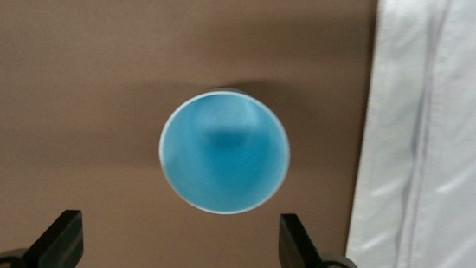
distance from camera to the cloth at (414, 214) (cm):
28
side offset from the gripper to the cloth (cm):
right: 19
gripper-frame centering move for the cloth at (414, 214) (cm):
right: 19 / down: 4
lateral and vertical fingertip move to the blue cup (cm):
right: 3 / up: 2
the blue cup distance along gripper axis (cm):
12
